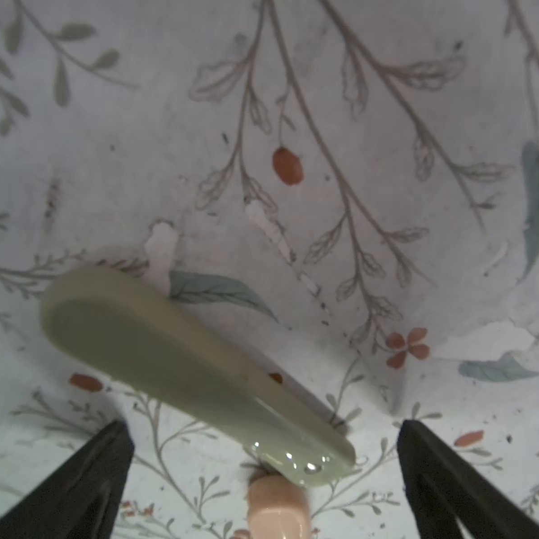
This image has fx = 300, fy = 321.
<question>Which way and how far, on each of its three axes, should the hand travel to reach the olive knife at (187, 364)? Reply in plain English.</question>
<answer>Looks like 2.1 cm to the left, 3.4 cm up and 0.5 cm back.</answer>
<question>whats the distance to the peach-pink knife at (279, 508) from the gripper fingers
Tell me briefly.</question>
<answer>About 2.7 cm from the peach-pink knife at (279, 508).</answer>
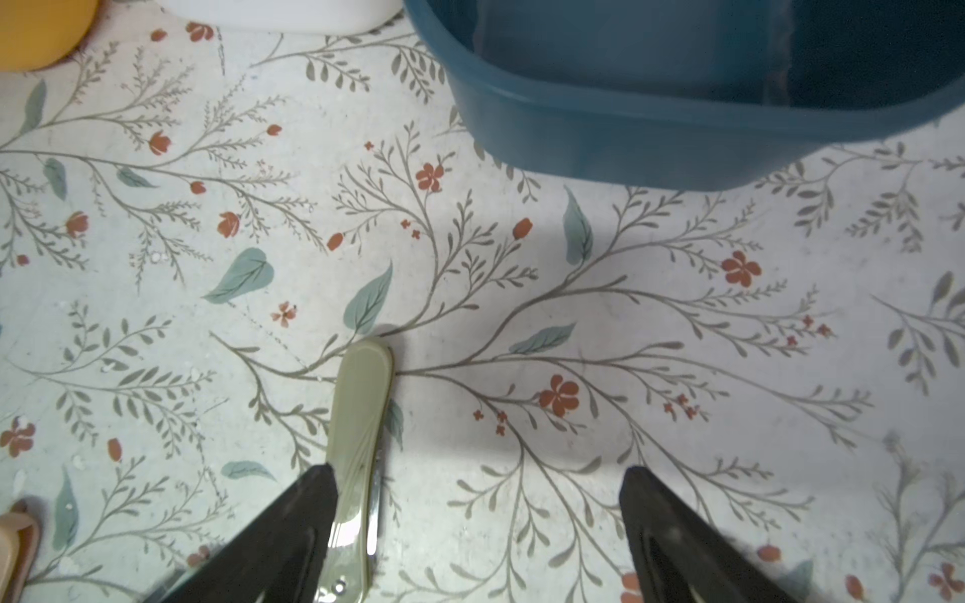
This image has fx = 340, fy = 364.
<question>Which way and how far, on each of its three axes, should the hand travel to reach the blue tub at (601, 151)? Reply in plain English.</question>
<answer>Looks like 4.2 cm to the right, 7.7 cm up and 6.5 cm forward.</answer>
<question>whats the distance to the olive knife at (360, 417) from the gripper fingers
Tell me briefly.</question>
<answer>About 7.2 cm from the olive knife at (360, 417).</answer>
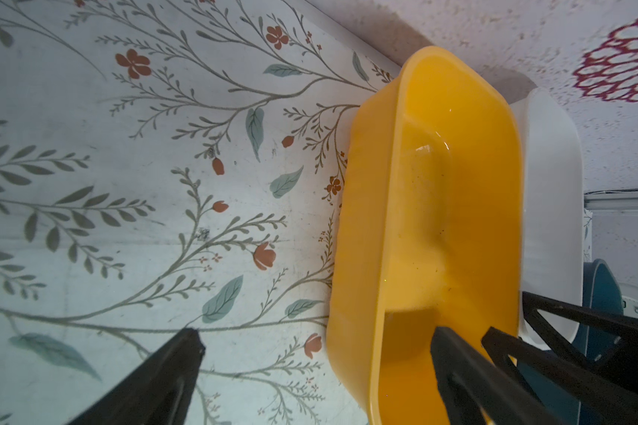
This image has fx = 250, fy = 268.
<question>whats the distance to the yellow tub at (427, 210) from the gripper fingers
Tell me briefly.</question>
<answer>About 18.2 cm from the yellow tub at (427, 210).</answer>
